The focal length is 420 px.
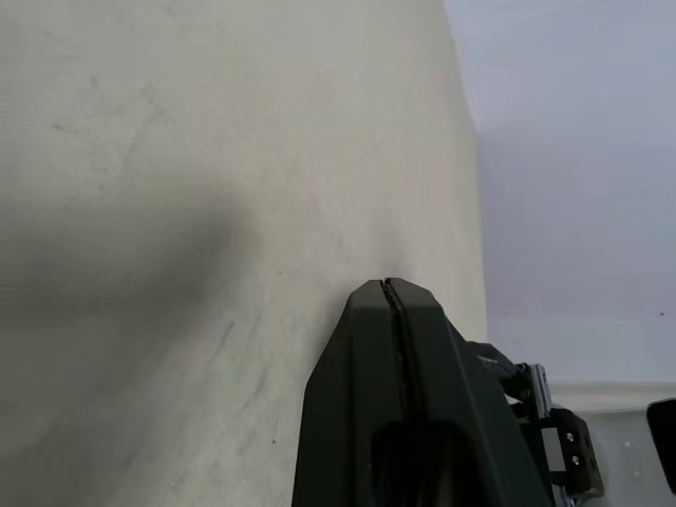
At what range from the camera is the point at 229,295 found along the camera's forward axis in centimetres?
11.3

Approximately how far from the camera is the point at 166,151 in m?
0.099

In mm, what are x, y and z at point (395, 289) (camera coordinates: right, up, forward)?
(12, -7, 86)

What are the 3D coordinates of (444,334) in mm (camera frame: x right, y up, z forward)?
(18, -13, 70)

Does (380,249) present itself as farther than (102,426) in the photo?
Yes

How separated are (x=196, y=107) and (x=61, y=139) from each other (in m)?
0.039

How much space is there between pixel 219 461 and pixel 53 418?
43 millimetres

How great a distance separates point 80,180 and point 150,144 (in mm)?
19

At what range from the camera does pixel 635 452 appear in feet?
0.643

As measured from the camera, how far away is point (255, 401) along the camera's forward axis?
118 millimetres

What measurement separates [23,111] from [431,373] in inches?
3.22

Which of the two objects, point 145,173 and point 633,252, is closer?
point 145,173

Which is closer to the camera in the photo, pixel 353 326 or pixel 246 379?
pixel 353 326

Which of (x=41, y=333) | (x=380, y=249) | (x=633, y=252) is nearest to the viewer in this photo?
(x=41, y=333)

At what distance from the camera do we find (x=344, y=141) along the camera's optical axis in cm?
20.5

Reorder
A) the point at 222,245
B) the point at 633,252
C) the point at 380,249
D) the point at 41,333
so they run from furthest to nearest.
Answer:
the point at 633,252 > the point at 380,249 > the point at 222,245 > the point at 41,333

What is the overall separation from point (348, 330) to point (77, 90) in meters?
0.070

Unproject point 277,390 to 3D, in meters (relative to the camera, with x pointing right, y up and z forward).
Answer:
(-0.018, -0.041, 0.127)

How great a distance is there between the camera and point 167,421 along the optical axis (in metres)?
0.093

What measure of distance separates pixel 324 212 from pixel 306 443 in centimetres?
12.2

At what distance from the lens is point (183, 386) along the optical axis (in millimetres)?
97

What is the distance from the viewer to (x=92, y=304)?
0.080m

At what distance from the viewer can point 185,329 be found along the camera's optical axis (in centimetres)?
9.8
